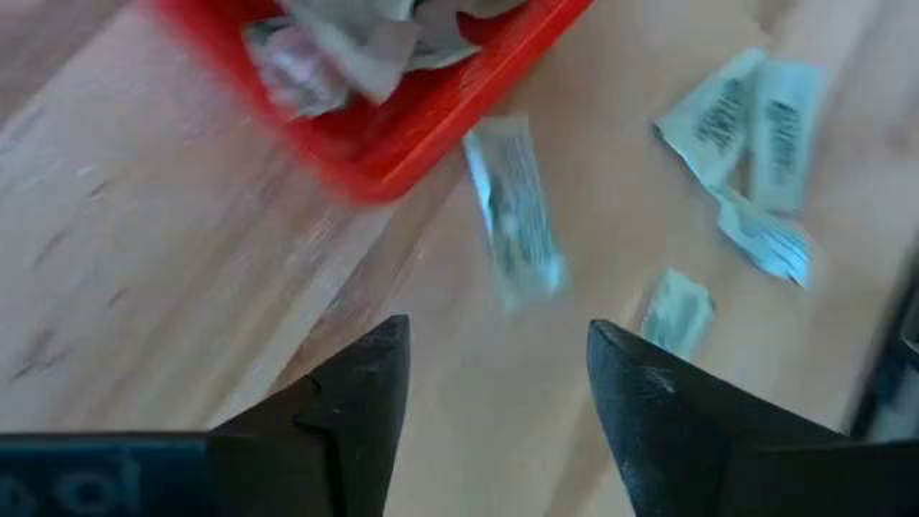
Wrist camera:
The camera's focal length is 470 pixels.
fingertip plane to the red basket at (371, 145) - 1.5 inches.
sideways alignment to the red basket - Left: 1.4 inches.
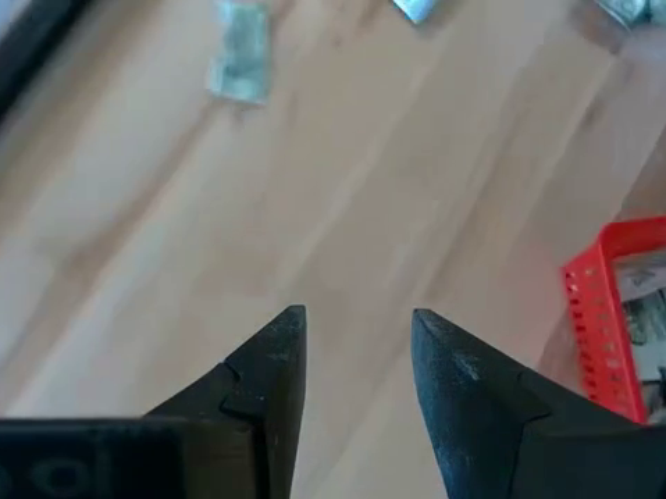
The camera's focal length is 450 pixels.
fingertip plane to the red basket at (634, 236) - 4.0 inches.
sideways alignment to the red basket - Right: 5.3 inches.
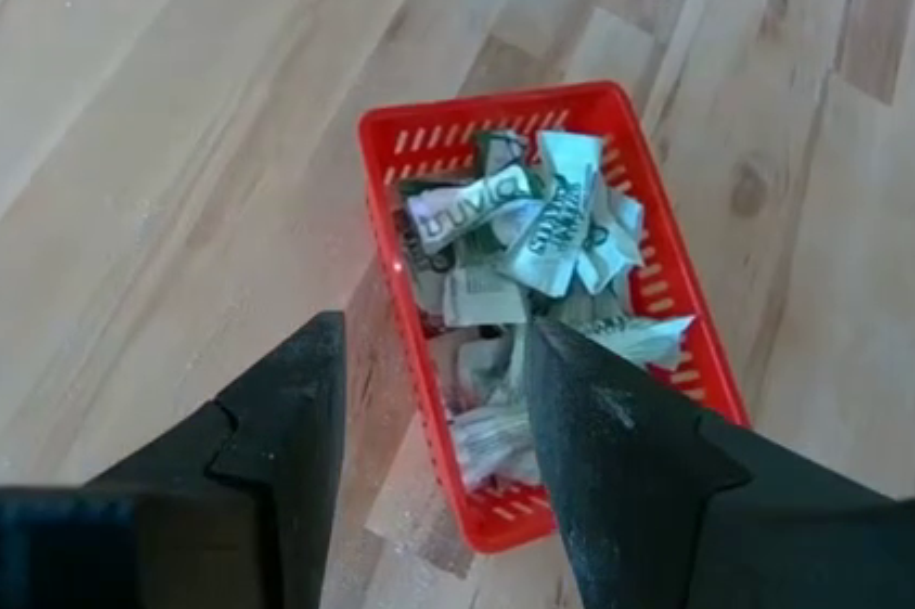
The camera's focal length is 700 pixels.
fingertip plane to the red basket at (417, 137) - 6.7 inches.
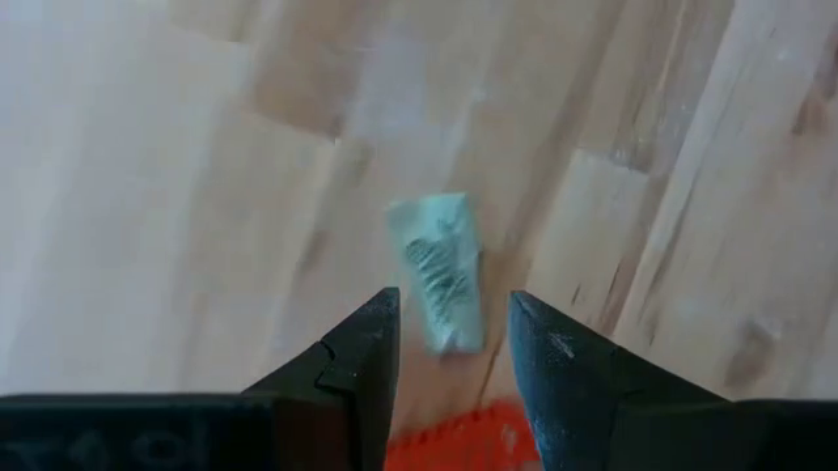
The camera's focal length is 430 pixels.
fingertip plane to the red basket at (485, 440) - 1.6 inches.
